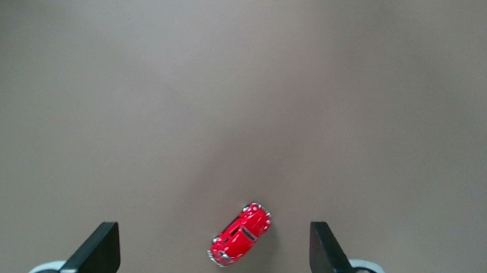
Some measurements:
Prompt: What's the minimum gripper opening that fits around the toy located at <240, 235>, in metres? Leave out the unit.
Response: 0.048

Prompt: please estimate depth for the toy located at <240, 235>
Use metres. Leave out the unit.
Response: 0.494

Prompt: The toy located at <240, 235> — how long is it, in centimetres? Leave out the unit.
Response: 11.0

